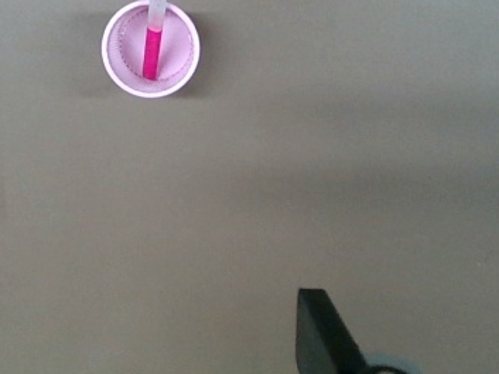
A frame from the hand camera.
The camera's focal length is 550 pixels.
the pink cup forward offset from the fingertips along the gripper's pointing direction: 16 inches.
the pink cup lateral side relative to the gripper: Left.
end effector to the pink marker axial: 13 inches.
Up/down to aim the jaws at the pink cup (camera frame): Up.
